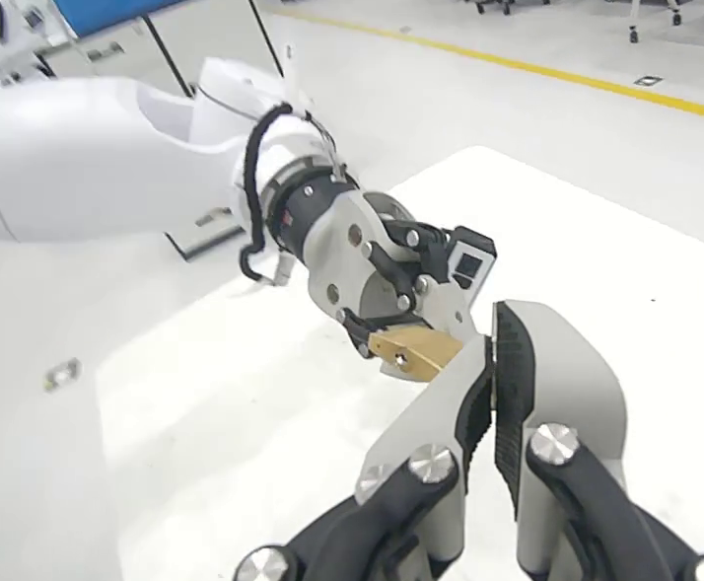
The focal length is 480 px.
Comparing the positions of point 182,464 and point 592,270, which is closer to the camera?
point 592,270

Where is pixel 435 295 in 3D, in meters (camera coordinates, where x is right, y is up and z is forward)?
(0.043, -0.001, 0.234)

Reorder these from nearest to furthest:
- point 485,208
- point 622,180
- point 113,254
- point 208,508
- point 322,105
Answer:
1. point 208,508
2. point 485,208
3. point 622,180
4. point 113,254
5. point 322,105

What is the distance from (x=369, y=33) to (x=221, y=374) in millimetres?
5224

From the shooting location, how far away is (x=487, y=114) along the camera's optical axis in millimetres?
2614

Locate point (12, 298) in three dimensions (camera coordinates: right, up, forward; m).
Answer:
(-1.828, -0.045, 2.907)

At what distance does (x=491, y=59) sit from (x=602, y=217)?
325.2 centimetres

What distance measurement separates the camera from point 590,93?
235.5cm

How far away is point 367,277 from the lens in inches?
9.93

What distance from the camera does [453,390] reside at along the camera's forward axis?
10.9 centimetres

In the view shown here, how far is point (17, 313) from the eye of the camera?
107.52 inches

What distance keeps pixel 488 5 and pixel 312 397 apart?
16.667 feet

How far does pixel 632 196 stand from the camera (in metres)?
1.624

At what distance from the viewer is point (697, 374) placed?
0.308 meters

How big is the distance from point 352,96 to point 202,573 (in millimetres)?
3721

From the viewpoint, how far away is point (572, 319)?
400 millimetres

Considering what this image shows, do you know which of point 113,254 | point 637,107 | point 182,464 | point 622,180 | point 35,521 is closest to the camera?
point 182,464

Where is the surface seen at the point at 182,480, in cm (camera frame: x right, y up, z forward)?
(-15.7, -17.8, 46.5)

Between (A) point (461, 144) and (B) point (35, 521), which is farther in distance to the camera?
(A) point (461, 144)

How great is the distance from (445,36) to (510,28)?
614 mm

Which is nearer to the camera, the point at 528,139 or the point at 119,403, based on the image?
the point at 119,403

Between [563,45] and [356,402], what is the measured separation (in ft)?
11.188

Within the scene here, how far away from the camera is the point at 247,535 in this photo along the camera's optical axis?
0.390 m
